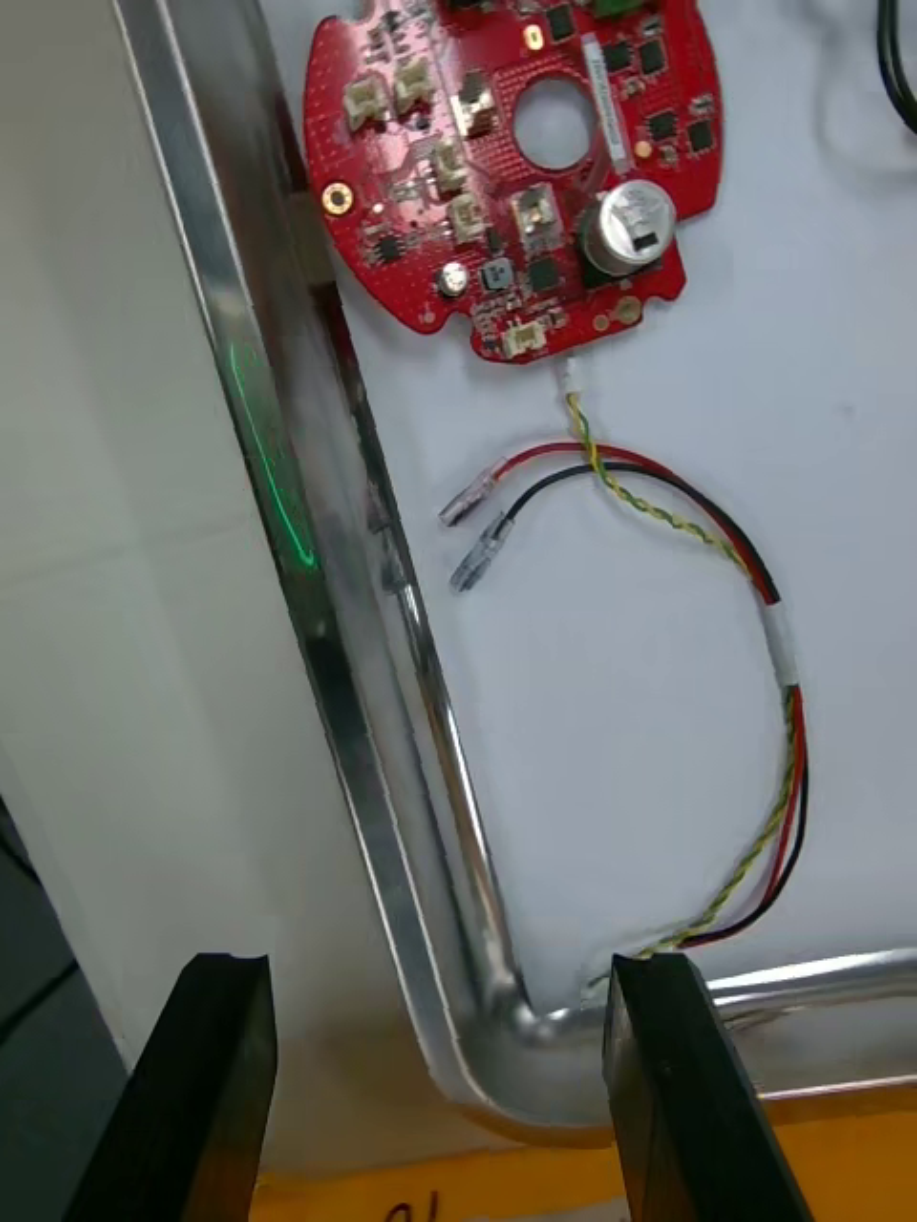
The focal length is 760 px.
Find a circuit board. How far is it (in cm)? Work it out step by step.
Position in the image: (411, 149)
Edges: (312, 181), (719, 181)
Span in the image = 719 - 312 = 407 px
True span: about 8.9 cm
Depth = focal length * true span / span in the image = 760 * 8.9 / 407 = 16.6 cm
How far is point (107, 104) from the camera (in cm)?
17.2
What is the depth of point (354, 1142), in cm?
25.6
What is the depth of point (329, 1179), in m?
0.26
